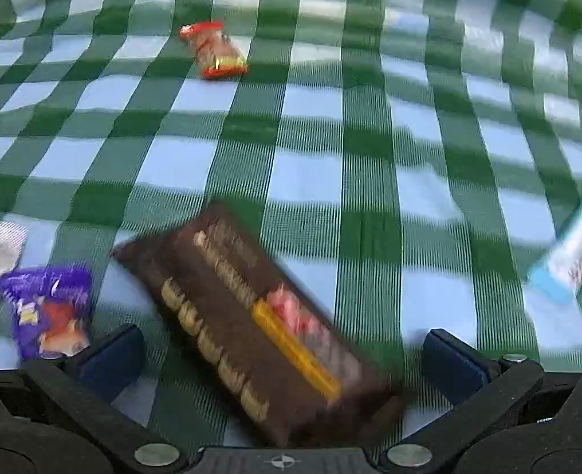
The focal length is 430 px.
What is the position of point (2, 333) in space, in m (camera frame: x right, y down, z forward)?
(-0.110, 0.037, 0.135)

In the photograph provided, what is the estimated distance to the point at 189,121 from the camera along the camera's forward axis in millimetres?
209

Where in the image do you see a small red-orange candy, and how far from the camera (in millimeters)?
(216, 49), 249 millimeters

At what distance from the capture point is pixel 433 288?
15.9 cm

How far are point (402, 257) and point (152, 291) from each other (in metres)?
0.097

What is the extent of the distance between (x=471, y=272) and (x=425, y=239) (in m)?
0.024

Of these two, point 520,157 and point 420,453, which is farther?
point 520,157

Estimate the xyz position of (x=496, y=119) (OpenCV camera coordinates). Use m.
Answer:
(0.126, -0.071, 0.233)

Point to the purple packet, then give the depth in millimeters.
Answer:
[50, 310], 130 millimeters

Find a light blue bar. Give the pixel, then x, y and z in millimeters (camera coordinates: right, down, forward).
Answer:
(577, 247), at (140, 6, 175)

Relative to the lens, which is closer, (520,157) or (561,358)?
(561,358)

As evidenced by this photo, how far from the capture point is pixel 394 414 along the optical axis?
0.122 metres

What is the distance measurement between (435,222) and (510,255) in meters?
0.038

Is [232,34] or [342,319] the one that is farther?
[232,34]

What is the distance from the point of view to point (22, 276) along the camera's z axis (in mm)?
136

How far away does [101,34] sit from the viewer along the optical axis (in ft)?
0.873

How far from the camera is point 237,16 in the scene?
10.53 inches

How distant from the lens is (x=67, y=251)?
159 millimetres

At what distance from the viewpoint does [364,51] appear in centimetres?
26.4

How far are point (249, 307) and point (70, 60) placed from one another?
229mm
